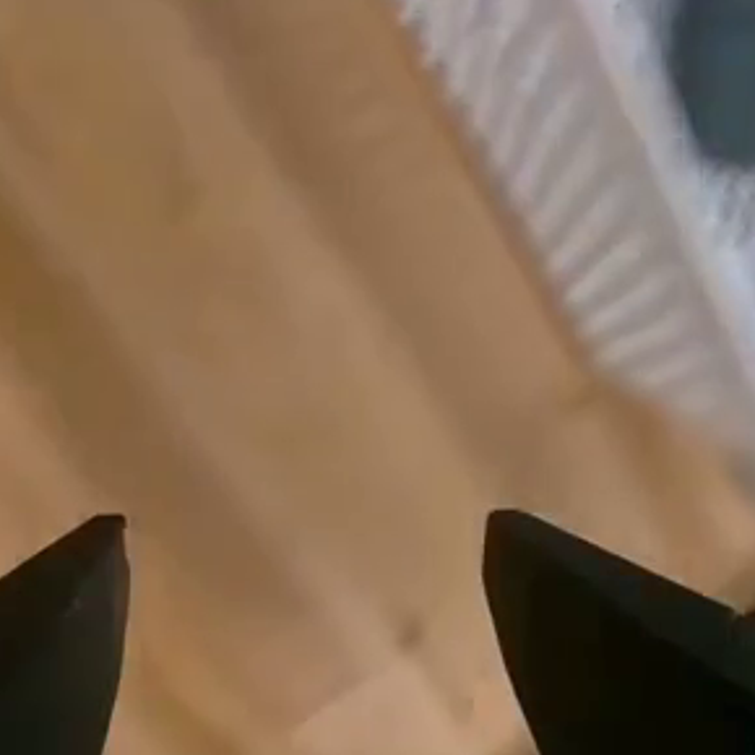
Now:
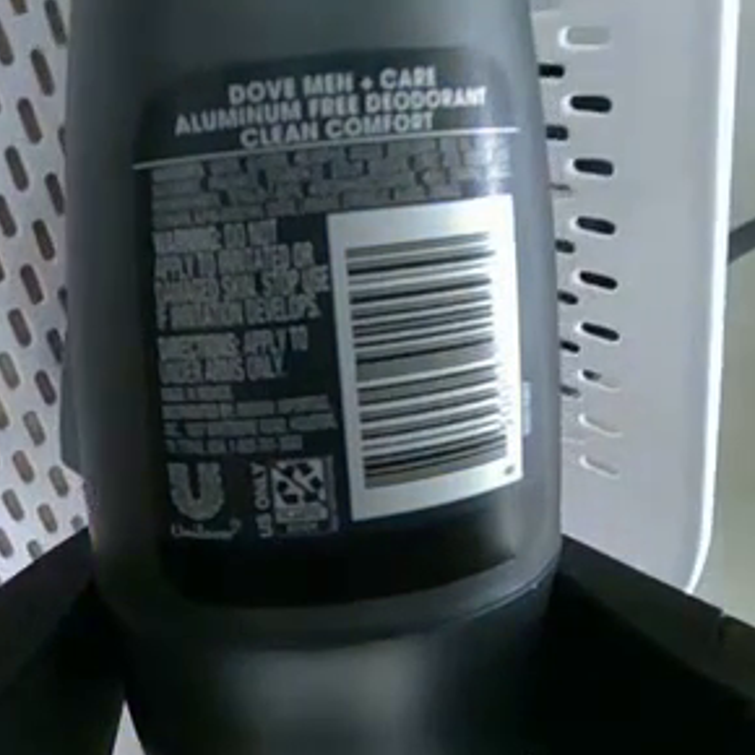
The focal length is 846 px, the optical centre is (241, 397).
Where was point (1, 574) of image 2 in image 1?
[601, 273]
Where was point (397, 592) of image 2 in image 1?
moved
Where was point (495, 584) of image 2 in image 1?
moved
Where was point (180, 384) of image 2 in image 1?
moved
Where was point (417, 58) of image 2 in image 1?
out of view
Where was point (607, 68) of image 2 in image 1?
out of view
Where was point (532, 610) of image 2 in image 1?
on the gripper
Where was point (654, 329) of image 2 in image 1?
out of view
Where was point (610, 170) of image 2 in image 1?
out of view
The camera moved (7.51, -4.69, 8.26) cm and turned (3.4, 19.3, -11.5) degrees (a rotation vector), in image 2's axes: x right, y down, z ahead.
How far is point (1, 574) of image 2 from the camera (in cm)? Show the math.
Match in image 1: (601, 273)
Lens distortion: small
Without the rotation = (601, 273) rotated by (-3.4, -19.3, 11.5) degrees = (308, 373)
Shift in x = 308 − 1 = 307 px
Pixels from centre = 308 − 241 = 67 px
Depth = (focal length × move right − pixels from centre × move ahead) / shift = (846 × 7.51 − 67 × 8.26) / 307 = (6353.46 − 553.42) / 307 = 5800.04 / 307 = 18.9 cm
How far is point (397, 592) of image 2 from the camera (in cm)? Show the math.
Match in image 1: it moved, so can't triangulate
Depth by eye ≈ 7.3 cm
